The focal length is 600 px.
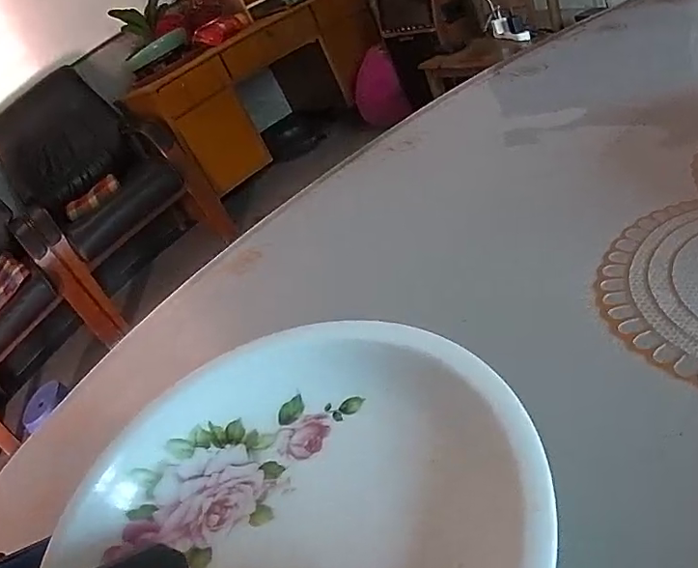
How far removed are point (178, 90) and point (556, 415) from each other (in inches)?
98.23

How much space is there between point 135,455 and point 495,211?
0.571 ft

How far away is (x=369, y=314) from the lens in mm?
228

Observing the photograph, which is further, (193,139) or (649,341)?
(193,139)

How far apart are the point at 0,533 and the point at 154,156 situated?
7.951 feet

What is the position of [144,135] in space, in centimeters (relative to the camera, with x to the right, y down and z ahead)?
(-88.6, -67.9, 243.8)

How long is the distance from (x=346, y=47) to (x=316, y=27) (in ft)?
0.607

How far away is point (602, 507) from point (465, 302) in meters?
0.098

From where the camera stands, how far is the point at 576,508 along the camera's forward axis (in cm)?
12.8

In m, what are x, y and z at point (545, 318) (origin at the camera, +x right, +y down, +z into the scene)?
(0.064, 0.010, 0.186)

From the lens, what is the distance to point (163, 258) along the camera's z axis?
271.7cm

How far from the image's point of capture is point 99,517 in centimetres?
16.9

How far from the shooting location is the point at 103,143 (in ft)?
8.138

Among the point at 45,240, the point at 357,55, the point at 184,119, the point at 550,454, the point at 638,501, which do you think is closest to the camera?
the point at 638,501

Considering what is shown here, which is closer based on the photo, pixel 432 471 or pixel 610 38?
pixel 432 471

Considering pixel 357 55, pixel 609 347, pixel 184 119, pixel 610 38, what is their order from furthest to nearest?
pixel 357 55 → pixel 184 119 → pixel 610 38 → pixel 609 347

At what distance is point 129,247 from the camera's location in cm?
261.9

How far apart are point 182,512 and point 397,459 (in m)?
0.072

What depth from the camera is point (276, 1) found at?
2737 mm

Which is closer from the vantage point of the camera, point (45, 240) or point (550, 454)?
point (550, 454)

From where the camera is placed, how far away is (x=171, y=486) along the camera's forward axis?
17.4 cm

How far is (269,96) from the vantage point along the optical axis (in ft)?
10.116

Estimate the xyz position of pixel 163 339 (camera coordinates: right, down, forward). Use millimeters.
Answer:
(-92, 24, 287)
